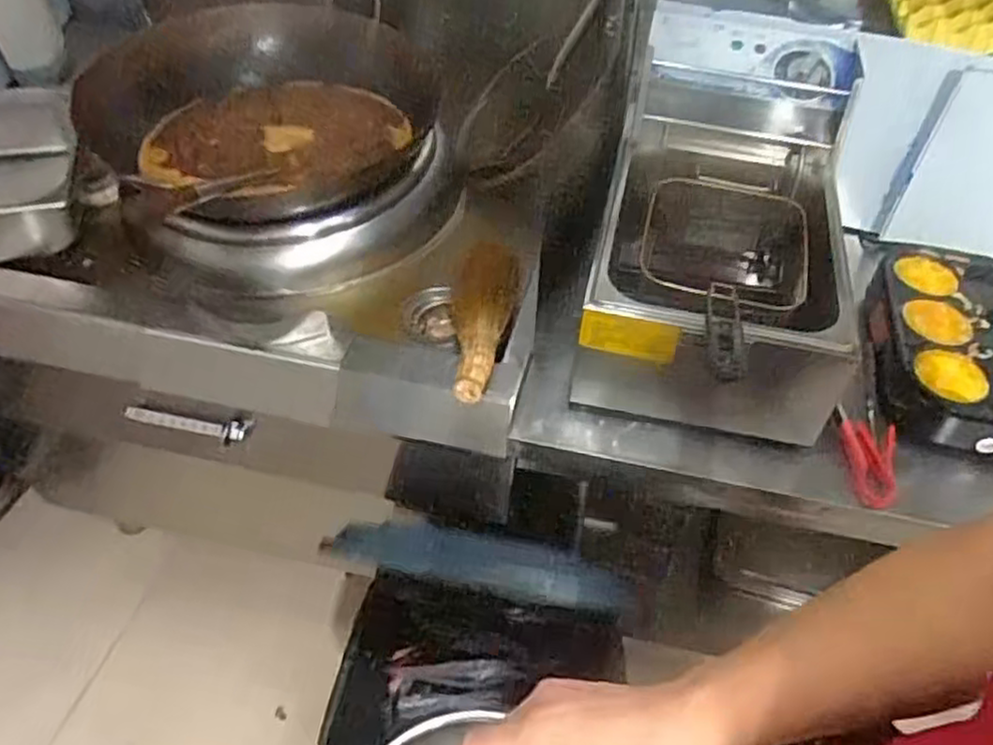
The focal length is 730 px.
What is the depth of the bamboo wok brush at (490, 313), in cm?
91.8
